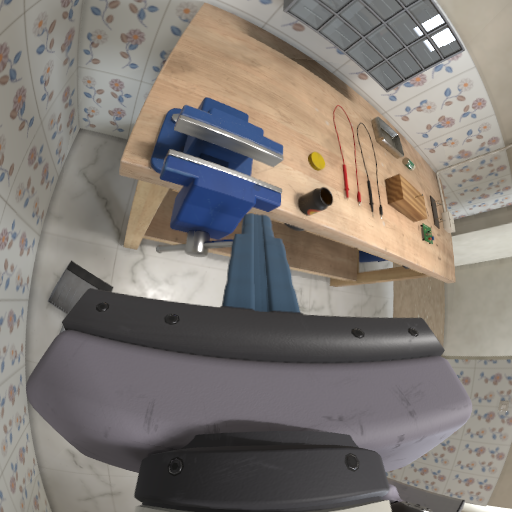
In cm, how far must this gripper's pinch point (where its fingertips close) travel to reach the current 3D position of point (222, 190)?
7.7

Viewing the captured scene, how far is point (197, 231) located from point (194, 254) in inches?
1.16

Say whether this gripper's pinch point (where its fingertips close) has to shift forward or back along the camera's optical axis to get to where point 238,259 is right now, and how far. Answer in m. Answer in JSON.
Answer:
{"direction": "back", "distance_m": 0.077}

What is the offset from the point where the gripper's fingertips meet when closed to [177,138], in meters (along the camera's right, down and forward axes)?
(-0.123, -0.162, 0.150)

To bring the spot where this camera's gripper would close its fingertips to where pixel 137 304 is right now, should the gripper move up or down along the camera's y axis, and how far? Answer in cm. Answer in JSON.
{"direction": "down", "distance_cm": 3.9}

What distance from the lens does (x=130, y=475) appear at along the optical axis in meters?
0.849

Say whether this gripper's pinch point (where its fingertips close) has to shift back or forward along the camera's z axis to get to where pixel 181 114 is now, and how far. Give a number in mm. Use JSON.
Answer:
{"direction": "forward", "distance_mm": 40}

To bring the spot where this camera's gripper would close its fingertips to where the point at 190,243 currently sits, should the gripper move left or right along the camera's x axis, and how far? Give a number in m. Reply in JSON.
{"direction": "left", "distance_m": 0.080}

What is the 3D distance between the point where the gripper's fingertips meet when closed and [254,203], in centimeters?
8.0

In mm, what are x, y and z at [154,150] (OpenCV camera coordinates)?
(-152, -158, 335)

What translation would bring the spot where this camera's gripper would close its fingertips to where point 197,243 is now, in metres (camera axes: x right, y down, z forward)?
(-0.071, 0.008, 0.097)

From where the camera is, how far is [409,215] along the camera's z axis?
74.9 centimetres

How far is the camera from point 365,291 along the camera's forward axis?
1.987m

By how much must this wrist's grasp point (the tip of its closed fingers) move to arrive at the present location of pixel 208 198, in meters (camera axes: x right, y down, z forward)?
(-0.051, -0.039, 0.057)

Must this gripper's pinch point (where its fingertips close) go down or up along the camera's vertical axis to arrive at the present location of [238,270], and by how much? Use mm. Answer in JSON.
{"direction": "down", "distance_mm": 30}

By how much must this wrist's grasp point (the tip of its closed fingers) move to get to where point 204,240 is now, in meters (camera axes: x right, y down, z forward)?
(-0.063, 0.004, 0.102)

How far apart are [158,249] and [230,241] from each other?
0.127m

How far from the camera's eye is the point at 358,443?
0.140 feet

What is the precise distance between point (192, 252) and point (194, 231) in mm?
26

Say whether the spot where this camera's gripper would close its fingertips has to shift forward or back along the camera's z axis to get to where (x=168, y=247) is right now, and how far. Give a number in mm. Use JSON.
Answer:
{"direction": "forward", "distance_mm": 131}
